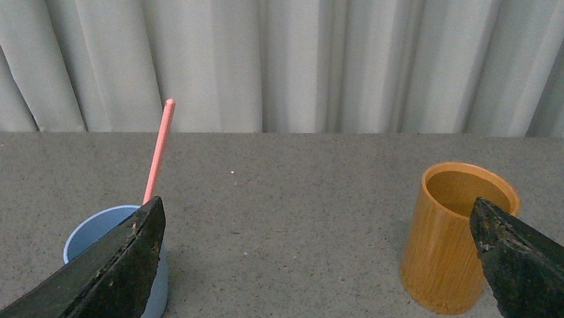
forward gap from the jaw tips along the gripper's axis to the orange-brown bamboo holder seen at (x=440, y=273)	15.4 centimeters.
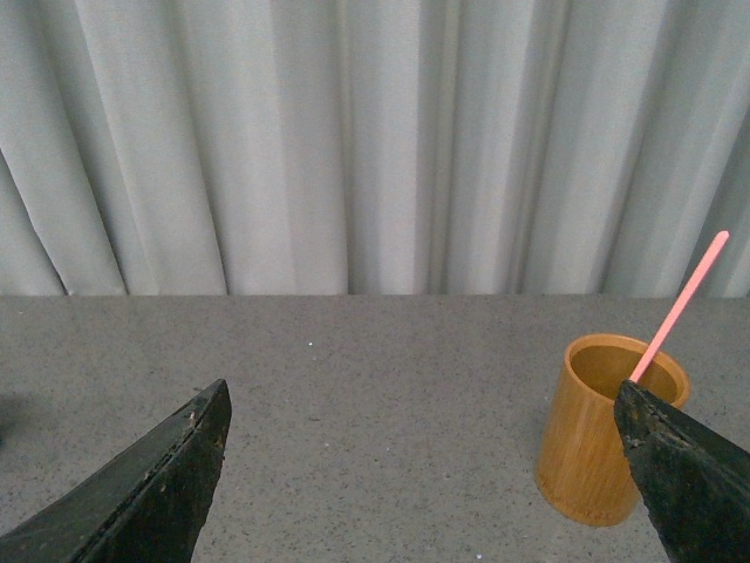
forward gap from the jaw tips along the gripper's axis to the salmon-pink chopstick	22.2 centimeters.
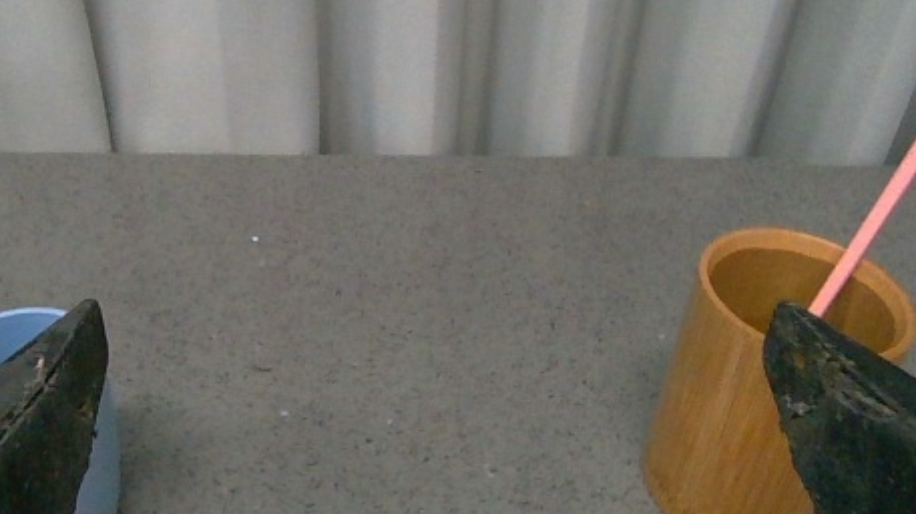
forward gap from the jaw tips along the gripper's axis to the orange-brown bamboo holder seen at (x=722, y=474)	15.0 centimeters.
